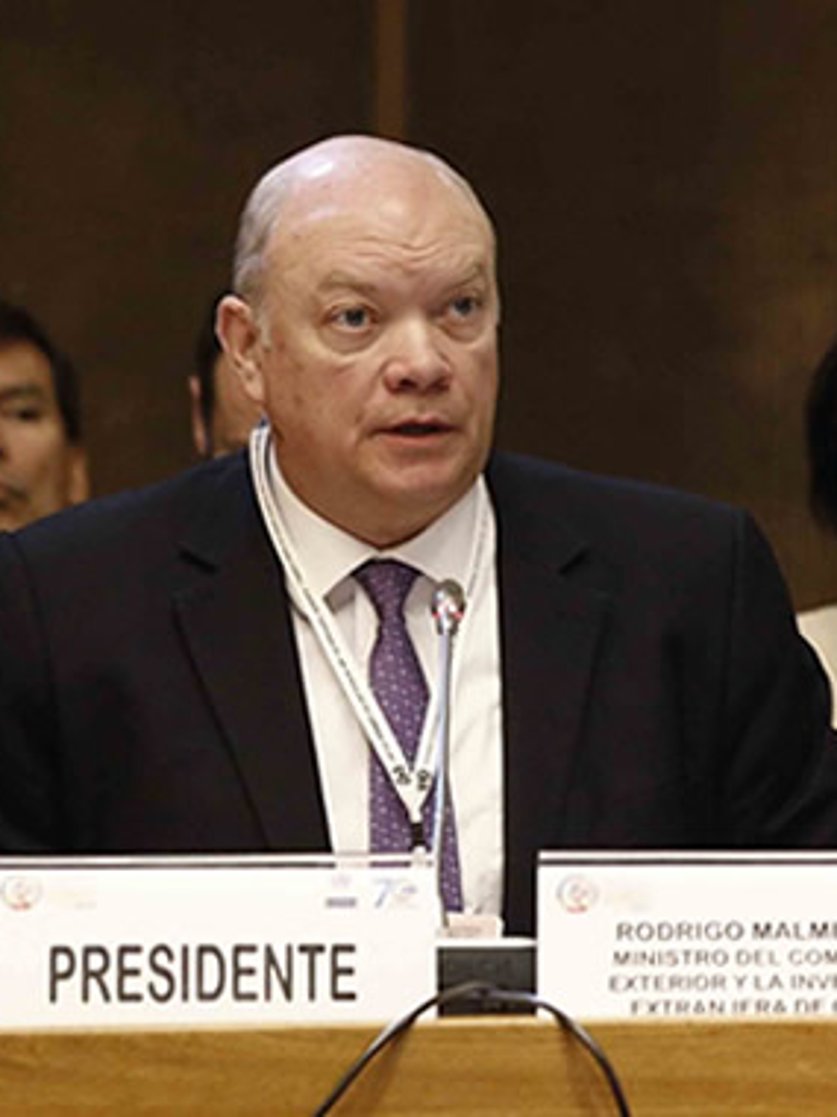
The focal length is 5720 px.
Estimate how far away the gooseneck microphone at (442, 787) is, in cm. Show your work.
Edge pixels: (449, 582), (446, 915)
Real span across the view ~ 26.7 cm
Span in pixels = sqrt((449 - 446)**2 + (915 - 582)**2) = 333 px
Depth = focal length * real span / span in pixels = 5720 * 26.7 / 333 = 458.6 cm
